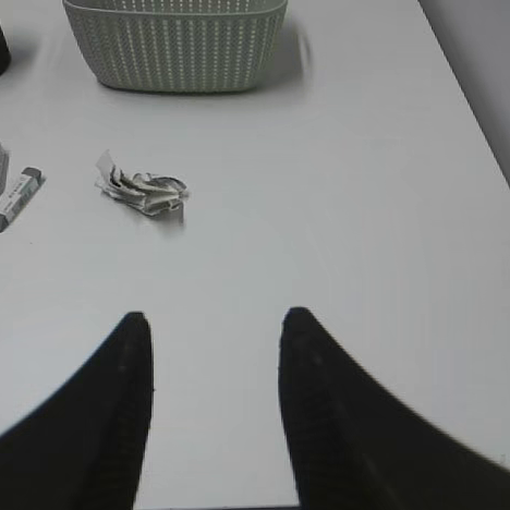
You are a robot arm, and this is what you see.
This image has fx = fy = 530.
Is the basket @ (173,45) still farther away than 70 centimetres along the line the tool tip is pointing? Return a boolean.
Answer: False
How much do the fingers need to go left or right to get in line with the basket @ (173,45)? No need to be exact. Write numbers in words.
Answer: Left three centimetres.
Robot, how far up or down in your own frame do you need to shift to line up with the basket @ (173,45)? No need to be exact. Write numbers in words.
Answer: Up four centimetres.
